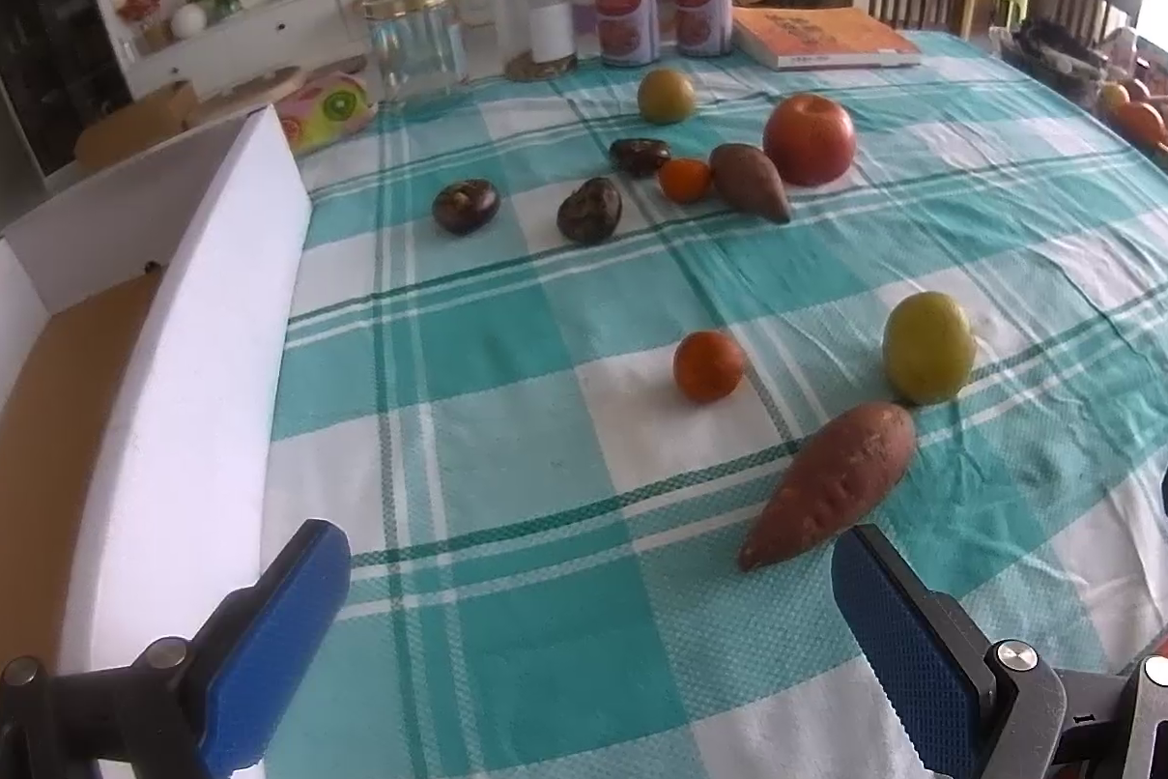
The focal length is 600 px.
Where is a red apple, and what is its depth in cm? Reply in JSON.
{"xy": [811, 143], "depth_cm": 36.0}
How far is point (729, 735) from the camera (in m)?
0.17
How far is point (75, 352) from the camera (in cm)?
33.9
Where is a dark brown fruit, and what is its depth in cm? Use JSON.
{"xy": [462, 204], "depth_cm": 37.1}
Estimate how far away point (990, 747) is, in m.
0.05
